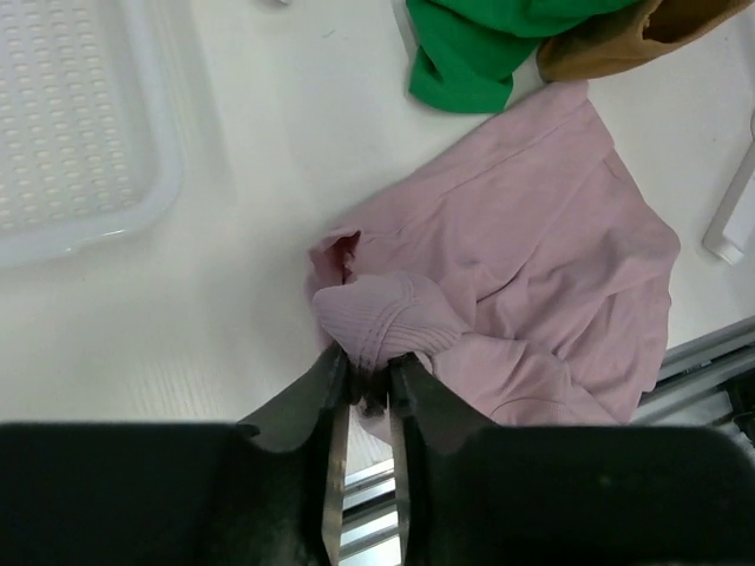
fingertip plane to the white basket at (92, 168) (inches): 8.0
the white basket at (92, 168) offset left or right (inches; count right as positive): -8.3
the brown garment at (611, 44) lateral offset from jaws (inches; use signs: + is right): 6.8
the brown garment at (611, 44) range from camera (inches): 13.3
